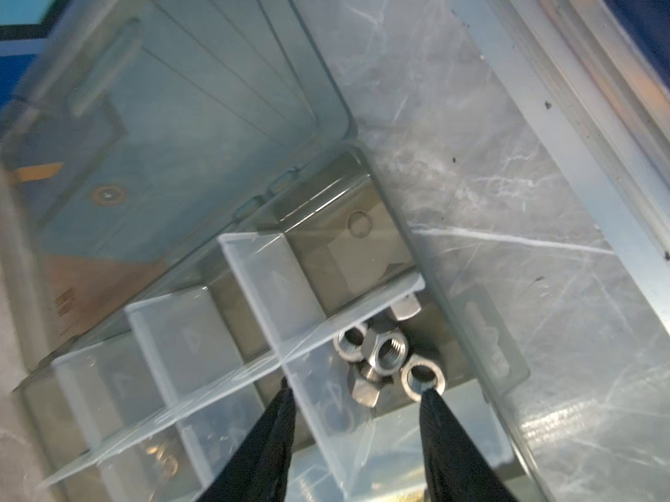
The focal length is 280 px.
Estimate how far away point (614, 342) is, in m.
0.143
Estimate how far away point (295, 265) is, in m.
0.179
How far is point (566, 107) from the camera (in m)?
0.155
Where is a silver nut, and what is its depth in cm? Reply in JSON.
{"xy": [384, 349], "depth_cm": 15.9}
